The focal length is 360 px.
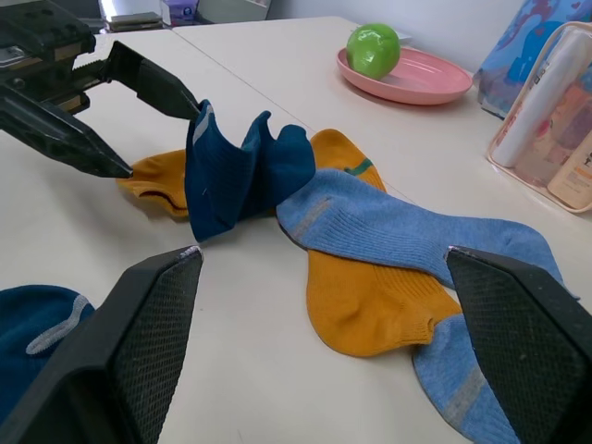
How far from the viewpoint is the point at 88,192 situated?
0.891ft

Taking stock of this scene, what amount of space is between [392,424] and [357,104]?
378 mm

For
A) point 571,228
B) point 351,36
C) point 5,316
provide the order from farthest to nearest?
point 351,36 > point 571,228 > point 5,316

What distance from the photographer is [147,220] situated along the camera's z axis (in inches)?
10.16

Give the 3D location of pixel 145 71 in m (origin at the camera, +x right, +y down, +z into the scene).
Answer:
(-0.099, -0.098, 0.234)

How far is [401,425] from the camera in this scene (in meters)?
0.18

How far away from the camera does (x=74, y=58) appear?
210mm

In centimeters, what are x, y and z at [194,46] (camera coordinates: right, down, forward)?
(-15.5, -26.5, 54.2)

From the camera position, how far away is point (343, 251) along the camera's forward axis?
0.25 metres

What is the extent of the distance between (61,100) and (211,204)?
0.370 feet

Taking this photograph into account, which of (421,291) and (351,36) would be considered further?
(351,36)

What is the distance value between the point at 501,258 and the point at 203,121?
18.2cm

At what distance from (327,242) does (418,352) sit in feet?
0.30

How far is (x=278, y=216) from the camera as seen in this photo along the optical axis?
0.27m

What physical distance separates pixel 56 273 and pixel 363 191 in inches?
8.70

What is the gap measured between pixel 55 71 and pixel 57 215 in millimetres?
98

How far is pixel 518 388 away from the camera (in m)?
0.07

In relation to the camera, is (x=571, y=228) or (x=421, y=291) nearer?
(x=421, y=291)

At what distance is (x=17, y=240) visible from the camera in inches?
9.13

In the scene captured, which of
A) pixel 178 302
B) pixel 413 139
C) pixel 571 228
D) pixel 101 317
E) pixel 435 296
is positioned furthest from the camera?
pixel 413 139

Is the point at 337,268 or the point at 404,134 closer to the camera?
the point at 337,268

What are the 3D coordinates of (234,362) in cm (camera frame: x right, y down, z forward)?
(-3.3, 7.4, 19.0)

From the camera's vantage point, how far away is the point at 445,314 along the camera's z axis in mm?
222
